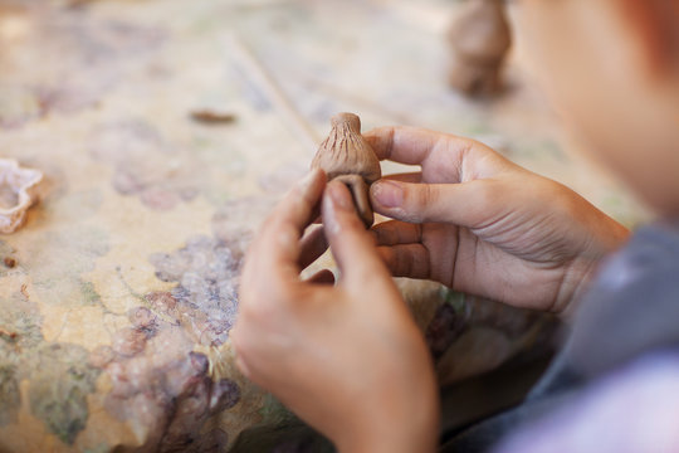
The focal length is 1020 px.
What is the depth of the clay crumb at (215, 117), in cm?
50.3
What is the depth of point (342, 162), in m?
0.387
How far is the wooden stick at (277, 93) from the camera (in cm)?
52.7
